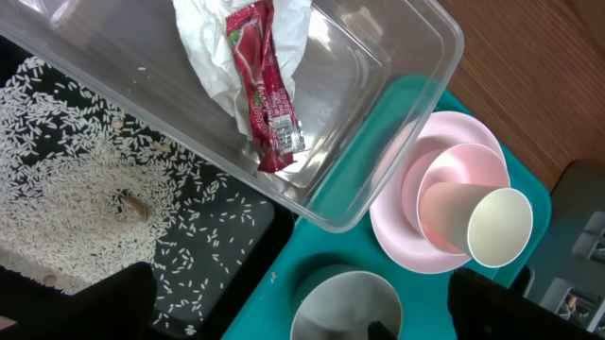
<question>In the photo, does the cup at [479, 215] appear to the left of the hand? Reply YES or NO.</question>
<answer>NO</answer>
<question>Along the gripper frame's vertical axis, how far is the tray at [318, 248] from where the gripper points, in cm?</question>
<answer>You'd move 15.1 centimeters down.</answer>
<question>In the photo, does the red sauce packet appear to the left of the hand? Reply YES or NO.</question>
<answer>YES</answer>
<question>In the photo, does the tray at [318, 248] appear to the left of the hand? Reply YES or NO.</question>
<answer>NO</answer>
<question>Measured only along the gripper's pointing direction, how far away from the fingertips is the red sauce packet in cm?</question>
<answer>Roughly 18.6 centimeters ahead of the tips.</answer>
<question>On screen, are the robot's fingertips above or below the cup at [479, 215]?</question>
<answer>In the shot, the robot's fingertips are below the cup at [479, 215].</answer>
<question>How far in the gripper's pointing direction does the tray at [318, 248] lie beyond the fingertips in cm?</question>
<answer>19.2 centimeters ahead.</answer>
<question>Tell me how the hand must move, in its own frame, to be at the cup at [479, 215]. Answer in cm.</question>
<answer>The gripper should go 15.8 centimeters right, 8.4 centimeters down and 15.8 centimeters forward.</answer>
